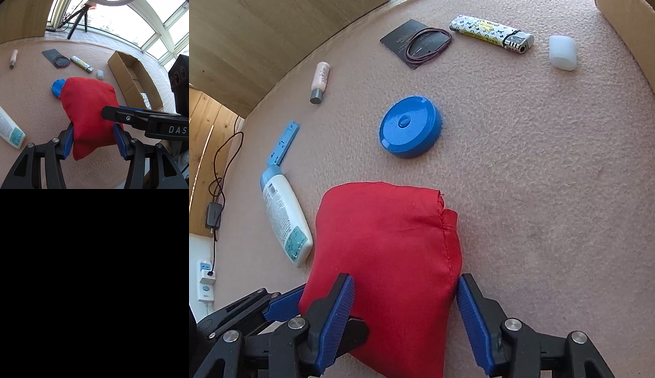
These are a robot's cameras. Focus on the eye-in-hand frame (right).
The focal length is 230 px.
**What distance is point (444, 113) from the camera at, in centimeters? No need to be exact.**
About 17 cm.

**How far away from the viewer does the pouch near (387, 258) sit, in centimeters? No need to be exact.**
About 12 cm.

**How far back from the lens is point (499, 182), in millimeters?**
About 135 mm.

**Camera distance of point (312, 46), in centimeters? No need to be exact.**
About 36 cm.

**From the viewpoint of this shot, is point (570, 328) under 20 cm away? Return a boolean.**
True

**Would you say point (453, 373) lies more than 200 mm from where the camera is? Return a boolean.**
False

